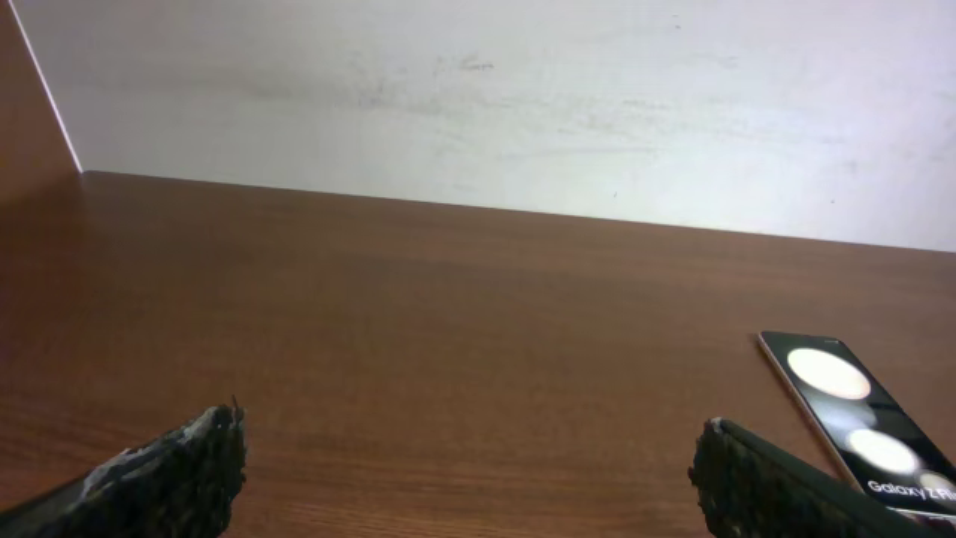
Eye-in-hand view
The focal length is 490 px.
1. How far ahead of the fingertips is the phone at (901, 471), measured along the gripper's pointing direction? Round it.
~14 cm
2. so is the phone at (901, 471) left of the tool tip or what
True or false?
False
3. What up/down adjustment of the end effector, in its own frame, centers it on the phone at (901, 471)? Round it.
Down: 17 cm
